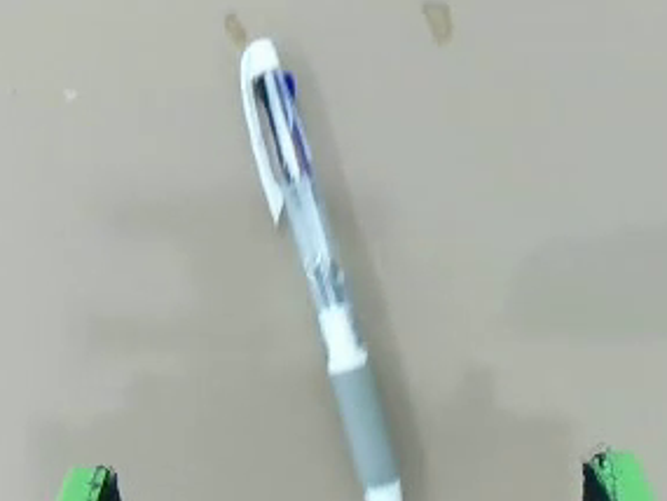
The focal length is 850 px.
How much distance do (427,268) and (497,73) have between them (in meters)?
0.06

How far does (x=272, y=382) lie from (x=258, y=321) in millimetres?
18

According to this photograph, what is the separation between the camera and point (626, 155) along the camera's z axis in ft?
0.75

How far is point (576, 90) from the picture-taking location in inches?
9.02

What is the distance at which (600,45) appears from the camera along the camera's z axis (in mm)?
228

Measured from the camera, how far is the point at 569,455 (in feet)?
0.76

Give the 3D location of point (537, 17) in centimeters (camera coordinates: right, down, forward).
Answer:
(5.8, -6.6, 23.0)

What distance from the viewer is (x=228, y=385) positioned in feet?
0.79

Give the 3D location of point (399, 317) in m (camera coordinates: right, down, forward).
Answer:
(0.018, 0.018, 0.235)

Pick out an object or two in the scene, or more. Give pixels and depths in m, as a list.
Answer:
- white pen (312, 239): 0.229 m

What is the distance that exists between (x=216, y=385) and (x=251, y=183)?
0.06m

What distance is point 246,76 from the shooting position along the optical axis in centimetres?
23.1

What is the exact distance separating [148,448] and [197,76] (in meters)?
0.11

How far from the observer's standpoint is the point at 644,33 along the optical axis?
0.745 ft

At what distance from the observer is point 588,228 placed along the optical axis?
0.753 ft
